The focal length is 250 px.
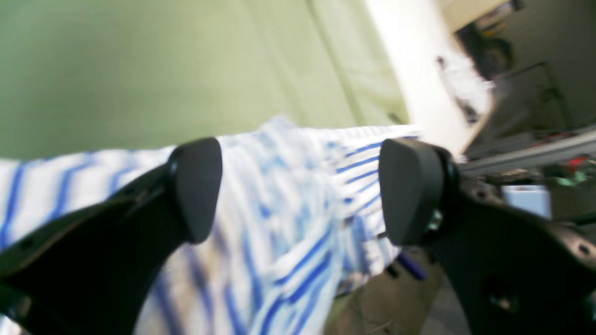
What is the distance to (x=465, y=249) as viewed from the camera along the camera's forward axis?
0.070 m

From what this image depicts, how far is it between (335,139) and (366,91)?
14.2 centimetres

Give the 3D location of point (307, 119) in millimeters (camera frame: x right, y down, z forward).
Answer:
(5, -55, 276)

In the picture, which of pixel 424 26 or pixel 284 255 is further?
pixel 424 26

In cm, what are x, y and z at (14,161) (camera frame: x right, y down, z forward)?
(-14.2, -0.4, 12.1)

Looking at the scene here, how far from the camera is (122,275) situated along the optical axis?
0.207 ft

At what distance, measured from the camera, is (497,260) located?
6.1cm

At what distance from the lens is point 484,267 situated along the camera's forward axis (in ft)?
0.211

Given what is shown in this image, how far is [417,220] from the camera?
7.8 centimetres

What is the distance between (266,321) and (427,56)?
2.208 ft

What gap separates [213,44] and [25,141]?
0.144 metres

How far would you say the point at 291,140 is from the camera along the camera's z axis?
226 millimetres

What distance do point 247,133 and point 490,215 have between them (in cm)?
18.5

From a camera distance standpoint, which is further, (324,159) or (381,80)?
(381,80)

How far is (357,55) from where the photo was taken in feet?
1.233

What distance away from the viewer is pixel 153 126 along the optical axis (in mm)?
167

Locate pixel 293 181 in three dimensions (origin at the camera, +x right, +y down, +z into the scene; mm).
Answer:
(-9, 10, 216)

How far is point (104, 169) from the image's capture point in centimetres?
14.1

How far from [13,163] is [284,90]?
203 millimetres

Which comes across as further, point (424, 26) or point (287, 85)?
point (424, 26)

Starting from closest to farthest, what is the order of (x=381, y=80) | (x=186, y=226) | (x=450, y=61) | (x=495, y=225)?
(x=495, y=225) → (x=186, y=226) → (x=381, y=80) → (x=450, y=61)

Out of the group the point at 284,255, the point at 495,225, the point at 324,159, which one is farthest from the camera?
the point at 324,159

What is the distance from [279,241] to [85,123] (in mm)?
144
